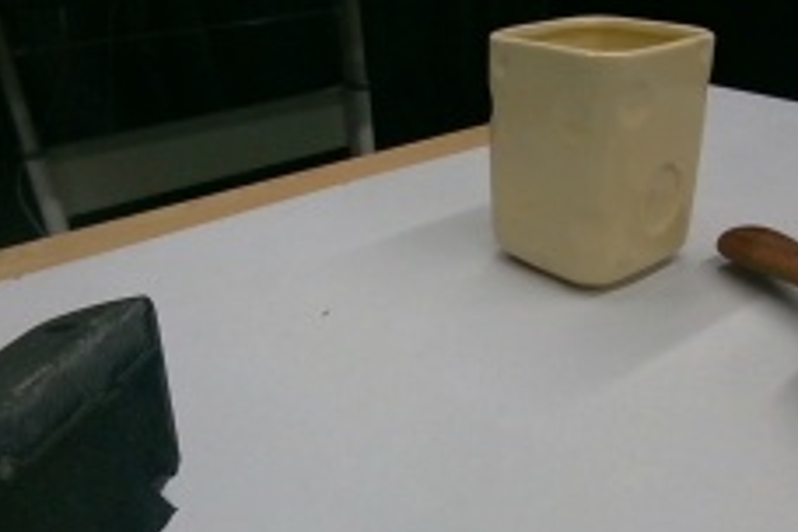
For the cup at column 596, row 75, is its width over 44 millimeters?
Yep.

